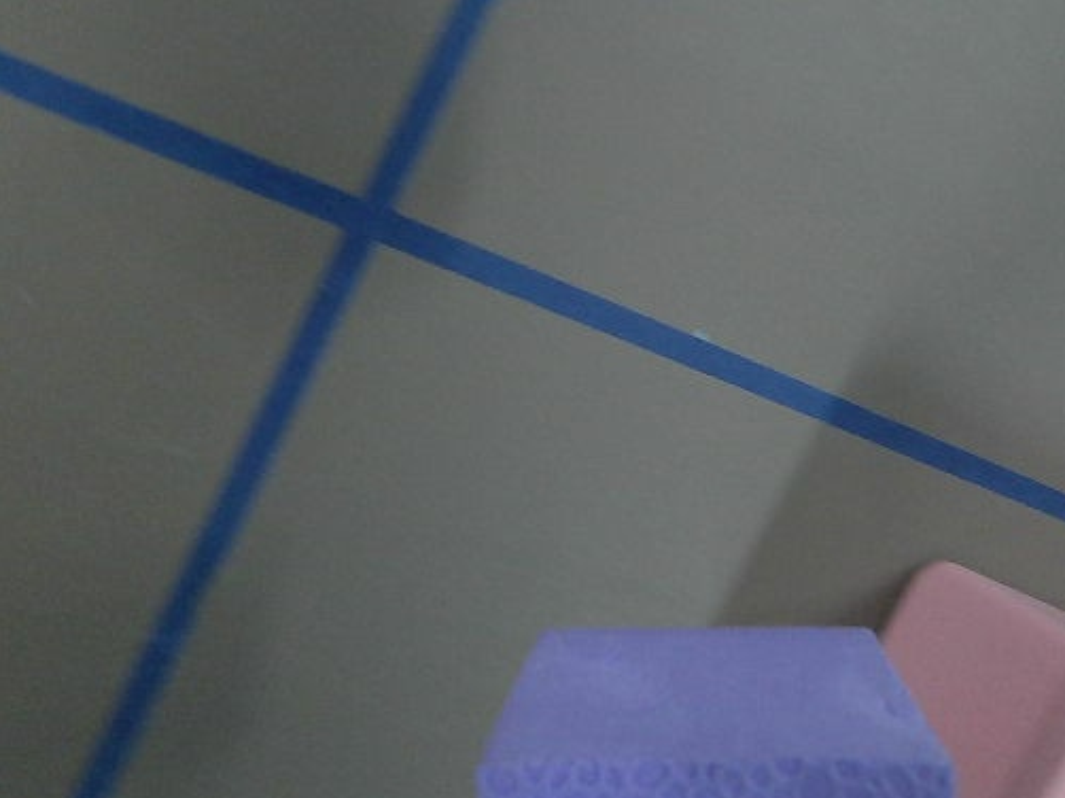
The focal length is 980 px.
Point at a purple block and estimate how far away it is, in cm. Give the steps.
Pixel: (811, 750)
Edges: (499, 720), (923, 720)
Apparent size = 923 - 499 = 424 px
Actual size ≈ 5.0 cm
Depth = focal length · actual size / apparent size = 980 · 5.0 / 424 = 11.6 cm
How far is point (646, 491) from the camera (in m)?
0.32
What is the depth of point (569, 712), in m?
0.12
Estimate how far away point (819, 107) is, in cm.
31.5
